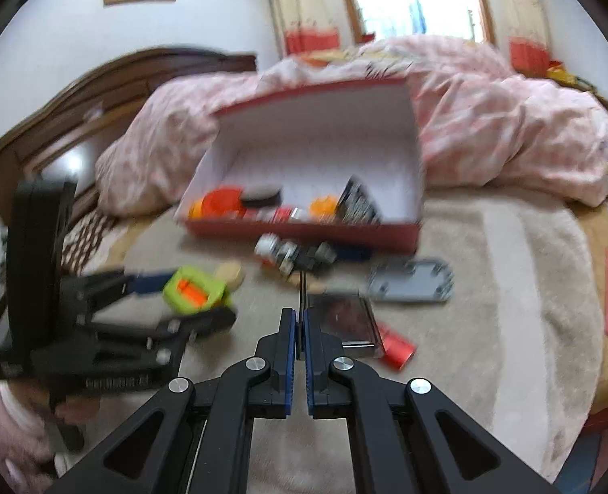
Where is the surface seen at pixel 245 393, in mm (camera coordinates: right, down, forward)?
(-17, 44, 64)

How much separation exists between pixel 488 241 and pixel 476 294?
71 mm

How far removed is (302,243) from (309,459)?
189mm

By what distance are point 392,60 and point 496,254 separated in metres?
0.298

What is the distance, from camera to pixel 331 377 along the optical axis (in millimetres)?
76

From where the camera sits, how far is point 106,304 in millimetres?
145

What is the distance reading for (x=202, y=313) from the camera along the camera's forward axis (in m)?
0.142

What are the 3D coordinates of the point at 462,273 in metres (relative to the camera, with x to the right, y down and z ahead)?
(0.136, 0.022, 0.181)

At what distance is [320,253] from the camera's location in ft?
0.672

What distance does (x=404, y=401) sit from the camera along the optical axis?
0.207 ft

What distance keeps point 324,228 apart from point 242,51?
219.0 cm

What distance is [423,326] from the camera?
0.511 ft

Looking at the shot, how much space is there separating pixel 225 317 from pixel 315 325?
7.7 centimetres

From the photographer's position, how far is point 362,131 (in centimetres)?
29.2

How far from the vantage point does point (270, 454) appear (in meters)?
0.109

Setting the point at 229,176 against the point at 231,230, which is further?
the point at 229,176

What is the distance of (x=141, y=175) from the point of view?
39.8cm

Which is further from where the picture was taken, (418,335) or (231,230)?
(231,230)

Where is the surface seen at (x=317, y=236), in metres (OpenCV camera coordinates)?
(0.012, -0.010, 0.225)

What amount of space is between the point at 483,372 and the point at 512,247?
5.26 inches

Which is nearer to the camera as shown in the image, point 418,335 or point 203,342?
point 418,335

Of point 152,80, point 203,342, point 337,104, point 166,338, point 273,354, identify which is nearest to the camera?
point 273,354

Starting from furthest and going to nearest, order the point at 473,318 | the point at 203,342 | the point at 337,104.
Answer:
the point at 337,104 > the point at 203,342 > the point at 473,318
